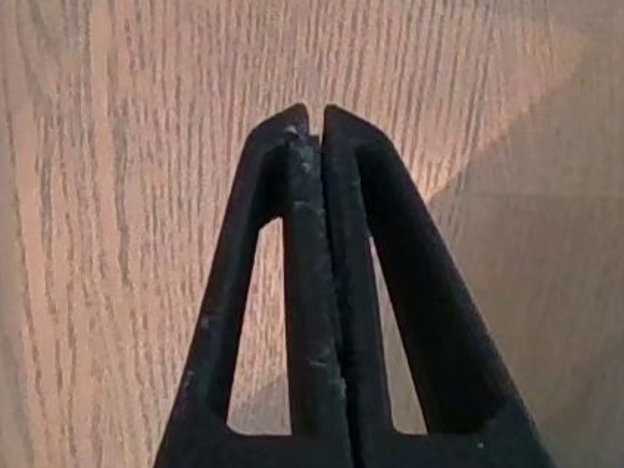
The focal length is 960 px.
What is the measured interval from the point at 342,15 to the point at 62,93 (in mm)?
143

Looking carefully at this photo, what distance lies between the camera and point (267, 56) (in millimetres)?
465

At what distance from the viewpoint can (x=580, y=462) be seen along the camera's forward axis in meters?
0.590

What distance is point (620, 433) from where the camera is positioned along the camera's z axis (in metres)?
0.582

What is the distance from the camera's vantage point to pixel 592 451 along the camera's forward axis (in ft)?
1.929

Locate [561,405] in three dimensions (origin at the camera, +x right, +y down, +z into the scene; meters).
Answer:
(0.142, 0.099, 0.571)

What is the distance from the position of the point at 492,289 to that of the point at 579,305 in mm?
50

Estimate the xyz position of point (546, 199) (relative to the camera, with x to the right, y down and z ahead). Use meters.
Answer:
(0.120, -0.018, 0.510)

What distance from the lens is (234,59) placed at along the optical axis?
465 mm

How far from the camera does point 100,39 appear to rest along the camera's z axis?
455mm

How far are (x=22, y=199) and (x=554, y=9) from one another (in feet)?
0.925

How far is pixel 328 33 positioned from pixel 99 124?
4.84 inches

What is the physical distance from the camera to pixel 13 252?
504 mm

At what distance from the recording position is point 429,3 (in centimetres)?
45.9

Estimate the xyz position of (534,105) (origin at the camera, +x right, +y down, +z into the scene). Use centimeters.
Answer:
(10.9, -6.4, 48.6)

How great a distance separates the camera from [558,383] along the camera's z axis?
564mm
